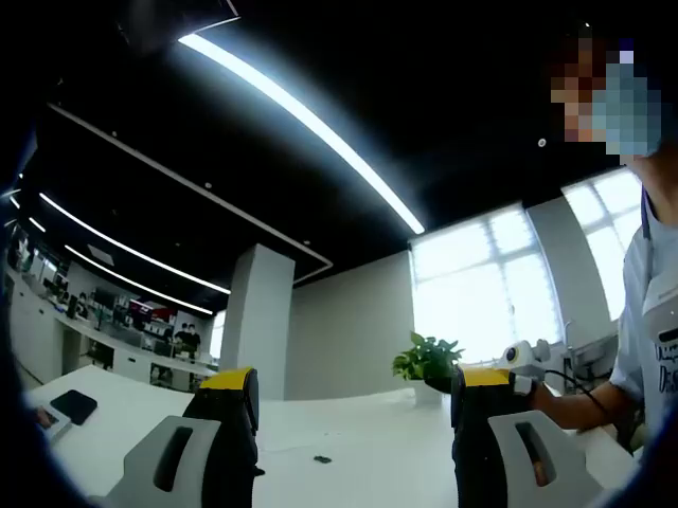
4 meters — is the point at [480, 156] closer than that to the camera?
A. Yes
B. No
A
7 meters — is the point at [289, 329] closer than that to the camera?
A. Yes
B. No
A
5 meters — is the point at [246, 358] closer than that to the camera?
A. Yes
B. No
A
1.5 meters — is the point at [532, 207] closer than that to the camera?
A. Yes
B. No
B
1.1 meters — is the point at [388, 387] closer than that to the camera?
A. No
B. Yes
A
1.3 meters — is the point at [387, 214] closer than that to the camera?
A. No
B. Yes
A
